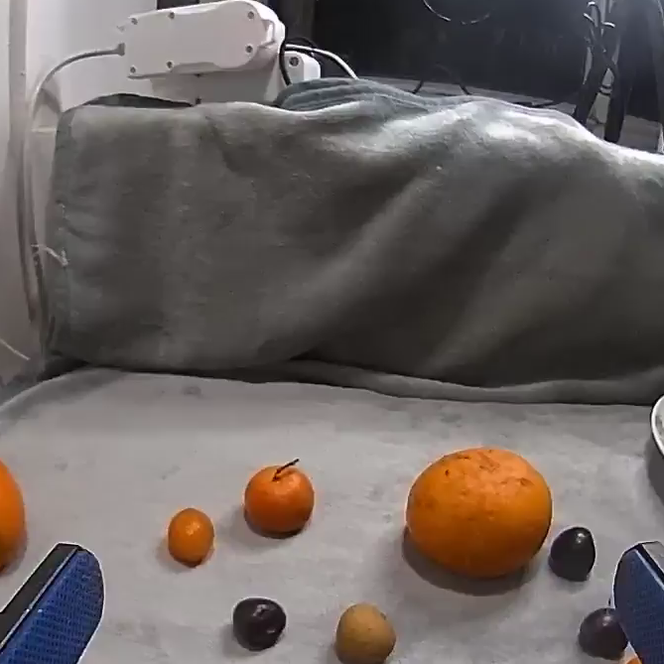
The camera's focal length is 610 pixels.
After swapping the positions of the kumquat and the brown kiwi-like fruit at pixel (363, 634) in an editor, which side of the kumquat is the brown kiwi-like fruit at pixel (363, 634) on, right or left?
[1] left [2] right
1

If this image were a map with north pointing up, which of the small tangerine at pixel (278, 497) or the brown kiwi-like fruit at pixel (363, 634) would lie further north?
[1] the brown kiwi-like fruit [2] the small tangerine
2

